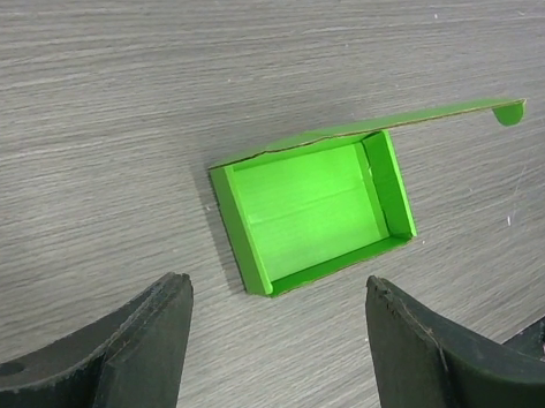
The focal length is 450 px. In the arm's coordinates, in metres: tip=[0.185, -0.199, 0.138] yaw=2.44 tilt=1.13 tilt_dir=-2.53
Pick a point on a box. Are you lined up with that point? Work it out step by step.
Box: at (313, 202)
Going straight down, the gripper lands at: (174, 298)
Gap right in the image ~ 0.091 m
Gap up in the image ~ 0.065 m
Image right, in the arm's axes = (cos(yaw), sin(yaw)) = (cos(2.44), sin(2.44)) = (-0.764, 0.645)
Image up, in the arm's axes = (-sin(yaw), cos(yaw)) = (-0.645, -0.764)
Move = gap right * image right + gap up * image up = 0.091 * (-0.764, 0.645) + 0.065 * (-0.645, -0.764) = (-0.111, 0.009) m
New position = tip + move = (0.185, -0.199) + (-0.111, 0.009) = (0.074, -0.190) m
Length of the move = sqrt((-0.111)**2 + 0.009**2) = 0.111 m
Lined up (within 0.02 m)? 0.111 >= 0.02, so no
